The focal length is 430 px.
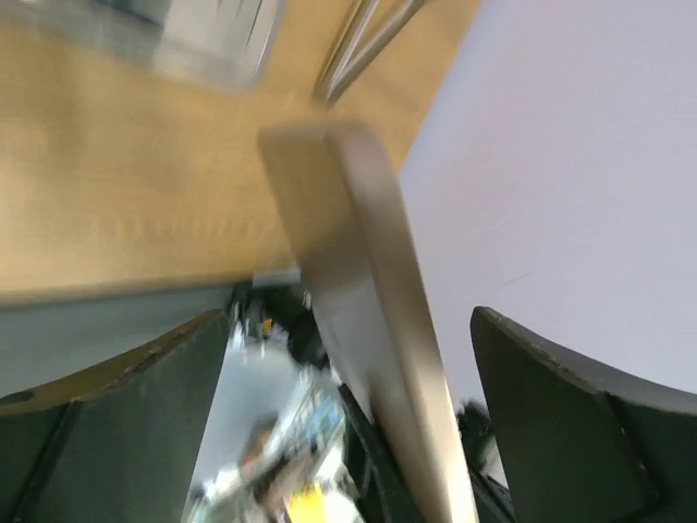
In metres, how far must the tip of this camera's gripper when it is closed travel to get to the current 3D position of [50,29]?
0.29

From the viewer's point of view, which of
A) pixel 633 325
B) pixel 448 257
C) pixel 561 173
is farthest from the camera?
pixel 448 257

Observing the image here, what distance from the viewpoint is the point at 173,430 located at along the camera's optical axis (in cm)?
10.5

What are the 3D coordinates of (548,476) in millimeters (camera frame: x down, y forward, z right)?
(46, 89, 42)

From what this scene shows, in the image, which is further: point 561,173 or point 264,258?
point 561,173

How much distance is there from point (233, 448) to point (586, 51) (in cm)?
95.4

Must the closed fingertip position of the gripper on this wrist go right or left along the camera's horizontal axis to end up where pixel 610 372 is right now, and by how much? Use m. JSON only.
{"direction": "right", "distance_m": 0.054}

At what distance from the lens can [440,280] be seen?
84.9 cm

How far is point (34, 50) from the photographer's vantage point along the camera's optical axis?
0.28m

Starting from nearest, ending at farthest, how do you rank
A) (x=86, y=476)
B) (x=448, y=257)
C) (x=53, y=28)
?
(x=86, y=476) → (x=53, y=28) → (x=448, y=257)

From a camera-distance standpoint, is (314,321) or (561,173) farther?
(561,173)

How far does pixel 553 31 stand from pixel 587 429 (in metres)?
0.85

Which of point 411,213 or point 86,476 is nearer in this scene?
point 86,476

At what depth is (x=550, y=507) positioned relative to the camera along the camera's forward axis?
0.09 meters

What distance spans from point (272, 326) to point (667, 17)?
785mm

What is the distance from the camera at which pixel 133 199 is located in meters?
0.40

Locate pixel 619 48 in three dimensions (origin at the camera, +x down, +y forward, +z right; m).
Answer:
(-0.345, 0.695, 0.445)

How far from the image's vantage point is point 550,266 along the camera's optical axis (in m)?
0.75

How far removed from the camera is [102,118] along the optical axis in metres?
0.34

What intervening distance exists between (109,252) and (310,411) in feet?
2.23

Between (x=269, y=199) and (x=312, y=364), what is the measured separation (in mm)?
245

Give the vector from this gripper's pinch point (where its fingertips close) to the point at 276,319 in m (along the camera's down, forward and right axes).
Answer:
(0.076, 0.503, -0.111)

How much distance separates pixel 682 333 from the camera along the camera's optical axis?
65.6 cm

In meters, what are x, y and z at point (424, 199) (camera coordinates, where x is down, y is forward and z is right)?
(-0.118, 0.856, 0.149)

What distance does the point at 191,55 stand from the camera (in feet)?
1.21

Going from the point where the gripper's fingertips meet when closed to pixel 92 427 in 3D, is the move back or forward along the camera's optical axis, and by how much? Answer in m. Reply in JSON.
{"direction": "back", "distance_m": 0.076}

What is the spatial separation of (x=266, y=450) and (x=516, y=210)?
0.71 metres
